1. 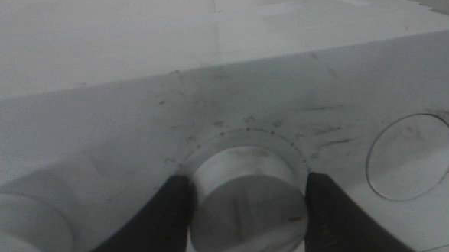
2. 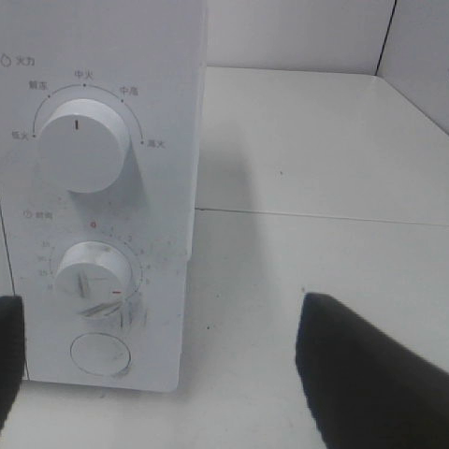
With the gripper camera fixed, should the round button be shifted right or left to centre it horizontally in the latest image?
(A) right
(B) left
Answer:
A
